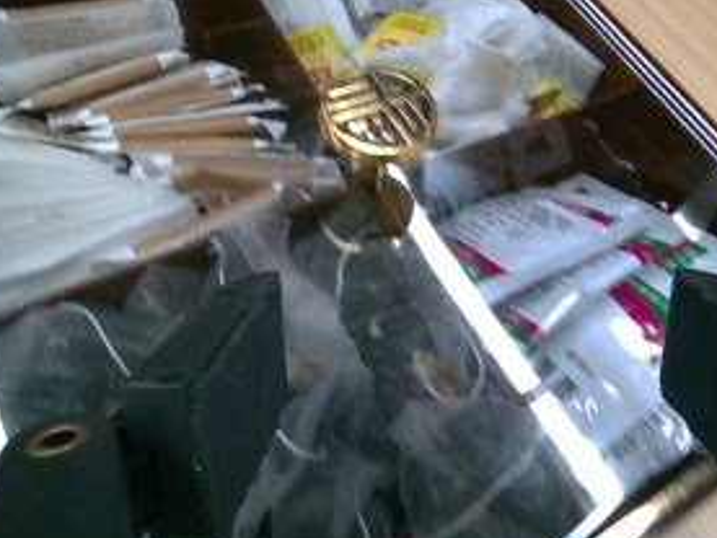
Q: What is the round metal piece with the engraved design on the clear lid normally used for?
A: Lifting or opening the lid
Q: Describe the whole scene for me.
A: A dark box with a clear lid is divided into compartments, each filled with small packets or bags. There are slim brown and white packets on the left, white ones with pink and green markings on the right, and some with yellow tags at the top. A gold-coloured knob sits on the lid, and dark gripper fingers show at the lower left and right edge.
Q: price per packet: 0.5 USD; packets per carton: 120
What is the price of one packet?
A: 0.5 USD
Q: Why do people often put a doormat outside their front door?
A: It lets people wipe dirt and water off their shoes before they come inside.
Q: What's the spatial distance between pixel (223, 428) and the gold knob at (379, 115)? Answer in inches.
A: 4 in.
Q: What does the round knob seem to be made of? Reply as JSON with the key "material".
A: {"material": "metal"}
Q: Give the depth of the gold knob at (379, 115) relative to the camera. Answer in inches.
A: 6 in.
